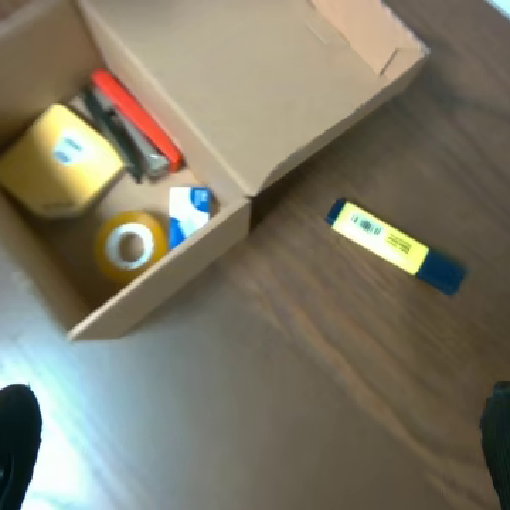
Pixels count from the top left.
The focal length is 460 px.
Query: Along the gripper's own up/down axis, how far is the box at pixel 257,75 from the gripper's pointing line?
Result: 5.2 cm up
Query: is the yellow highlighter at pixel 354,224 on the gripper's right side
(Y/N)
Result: Y
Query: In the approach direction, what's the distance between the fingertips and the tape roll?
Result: Around 25.8 cm
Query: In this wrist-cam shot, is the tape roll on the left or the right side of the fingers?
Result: Left
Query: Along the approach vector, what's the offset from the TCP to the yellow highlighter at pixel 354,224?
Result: Around 26.8 cm
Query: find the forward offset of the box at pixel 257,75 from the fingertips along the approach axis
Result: Around 24.9 cm
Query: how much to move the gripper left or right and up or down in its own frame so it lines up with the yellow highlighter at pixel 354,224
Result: 7.7 cm right; 5.9 cm down
